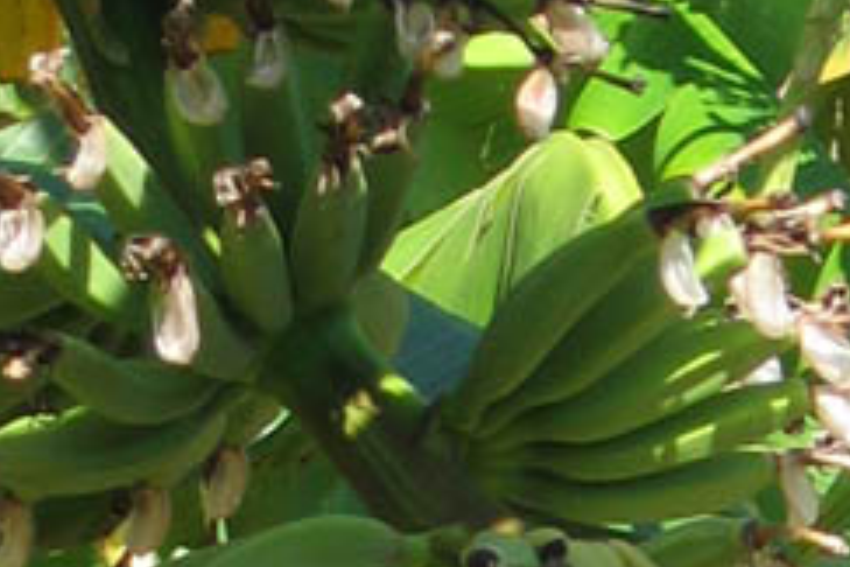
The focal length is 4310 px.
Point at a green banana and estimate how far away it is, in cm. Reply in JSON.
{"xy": [659, 439], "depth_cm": 127.4}
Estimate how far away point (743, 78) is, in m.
1.967
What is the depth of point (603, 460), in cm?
127.7
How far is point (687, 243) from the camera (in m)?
1.202
